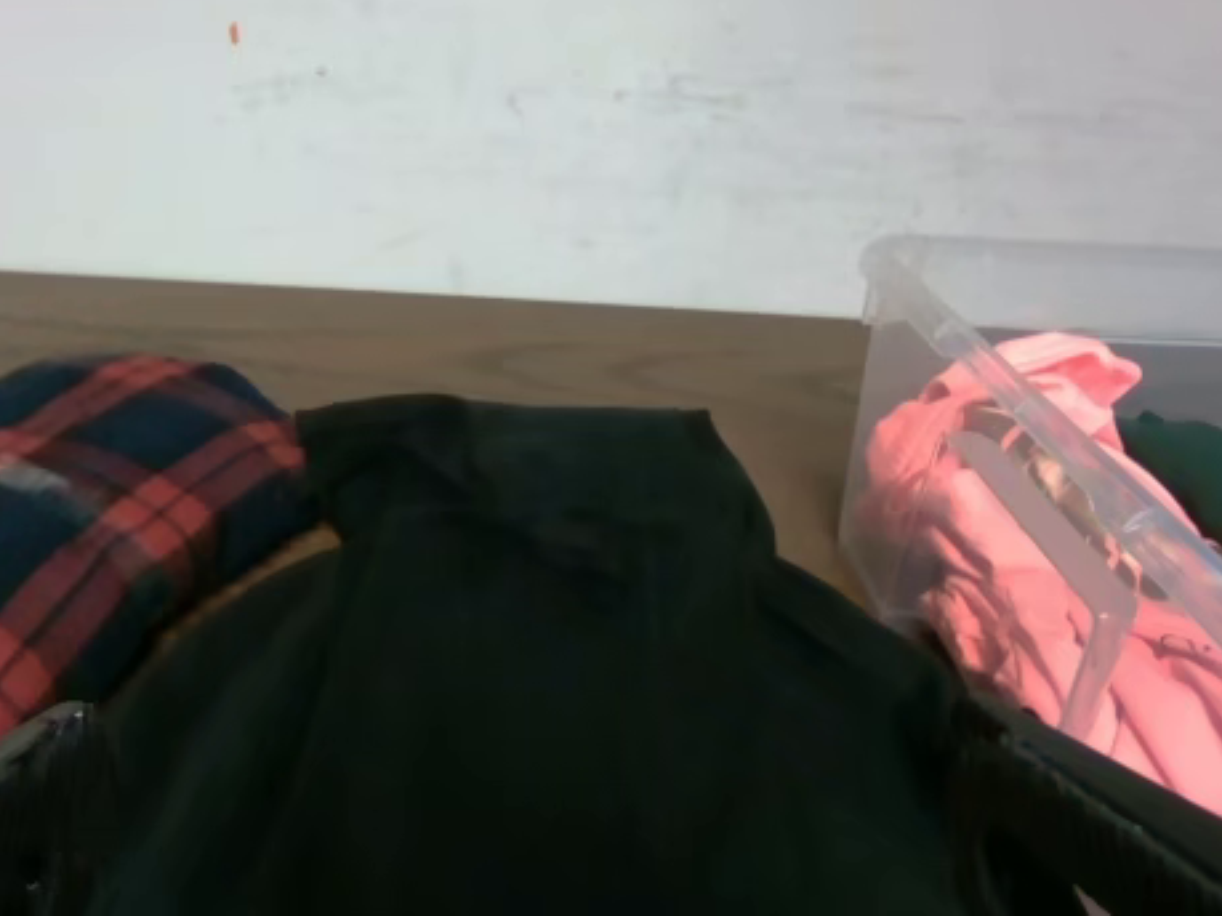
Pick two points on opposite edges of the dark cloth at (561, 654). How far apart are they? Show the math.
Real size ≈ 24.1 cm
Edge pixels: (168, 656), (918, 654)
Size in the image = √((918 − 168)² + (656 − 654)²) = 750 px
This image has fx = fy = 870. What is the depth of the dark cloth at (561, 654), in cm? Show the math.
Distance from the camera = focal length × real size / size in the image = 870 × 24.1 / 750 = 28.0 cm
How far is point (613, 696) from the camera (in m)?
0.261
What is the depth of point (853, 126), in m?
0.524
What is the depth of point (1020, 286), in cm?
33.6
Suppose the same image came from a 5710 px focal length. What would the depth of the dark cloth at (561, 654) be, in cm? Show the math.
Distance from the camera = focal length × real size / size in the image = 5710 × 24.1 / 750 = 183.5 cm
